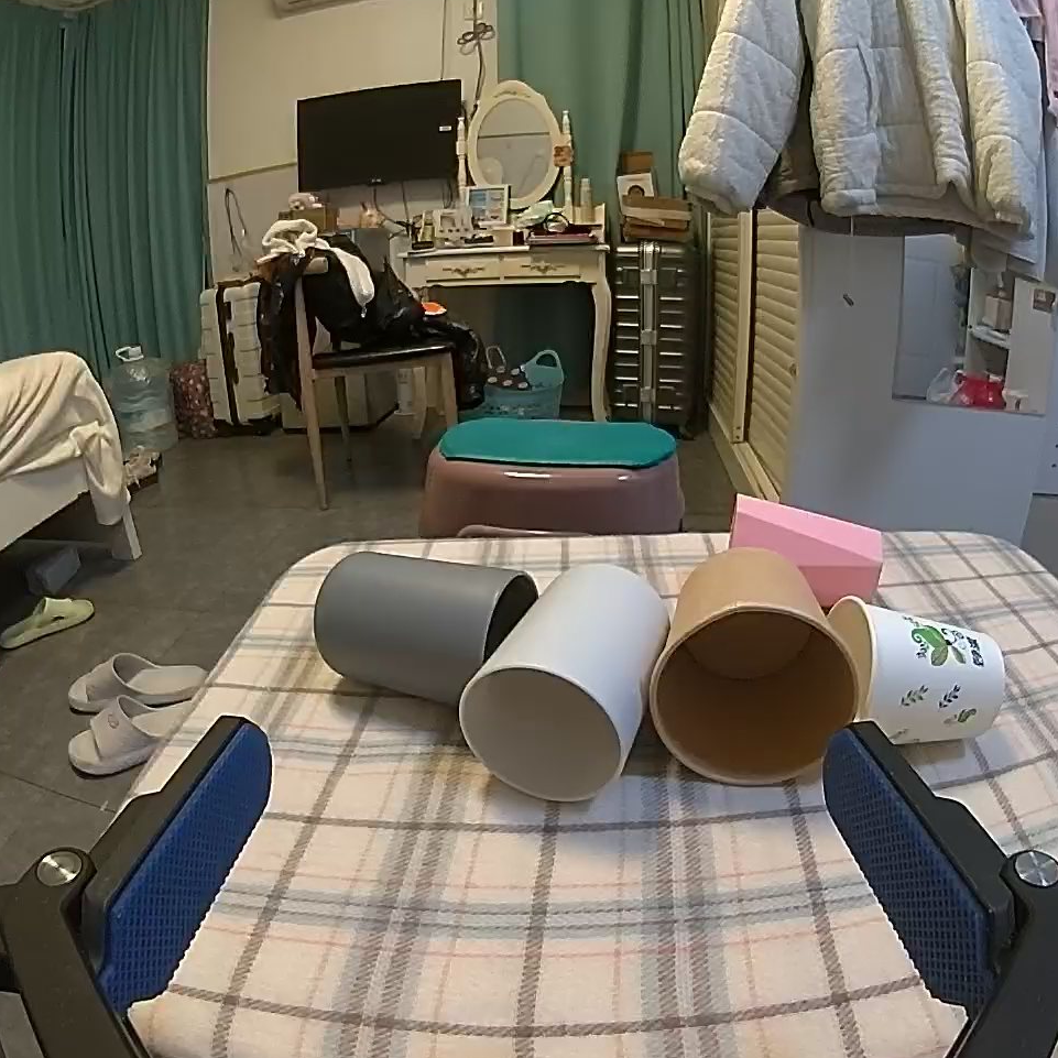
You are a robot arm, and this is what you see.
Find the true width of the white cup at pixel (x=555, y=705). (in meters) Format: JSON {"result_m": 0.065}
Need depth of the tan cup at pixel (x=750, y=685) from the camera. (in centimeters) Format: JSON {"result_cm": 33.4}
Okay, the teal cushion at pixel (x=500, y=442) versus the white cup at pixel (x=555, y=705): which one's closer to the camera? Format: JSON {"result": "white cup"}
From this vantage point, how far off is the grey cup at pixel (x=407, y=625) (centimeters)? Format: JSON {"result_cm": 31.1}
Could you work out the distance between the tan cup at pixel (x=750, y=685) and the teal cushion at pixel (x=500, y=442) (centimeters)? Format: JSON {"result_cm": 61.0}
